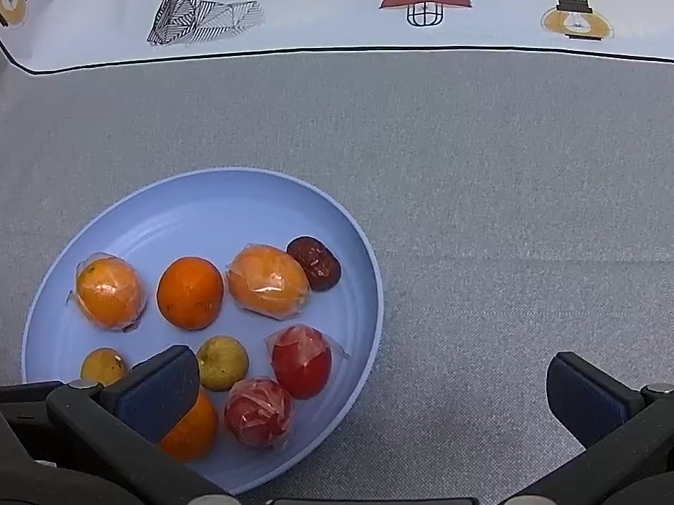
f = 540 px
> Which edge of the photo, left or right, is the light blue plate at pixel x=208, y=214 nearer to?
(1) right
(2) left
2
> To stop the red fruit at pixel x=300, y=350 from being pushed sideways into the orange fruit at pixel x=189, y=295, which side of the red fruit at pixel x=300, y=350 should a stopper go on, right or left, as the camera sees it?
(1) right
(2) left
2
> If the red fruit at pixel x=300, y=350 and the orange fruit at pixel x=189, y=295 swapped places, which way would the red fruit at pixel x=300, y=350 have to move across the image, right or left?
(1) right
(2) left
2
